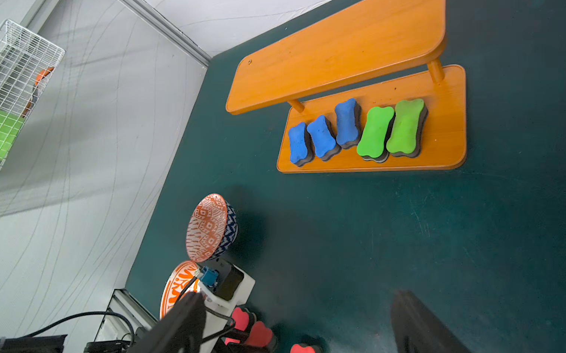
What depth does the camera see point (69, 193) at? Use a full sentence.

The depth of point (69, 193) is 63.5 centimetres.

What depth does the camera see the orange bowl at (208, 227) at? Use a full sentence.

The depth of the orange bowl at (208, 227) is 47.8 centimetres.

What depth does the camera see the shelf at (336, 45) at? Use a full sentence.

The depth of the shelf at (336, 45) is 27.5 centimetres.

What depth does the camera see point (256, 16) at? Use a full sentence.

The depth of point (256, 16) is 66.9 centimetres.

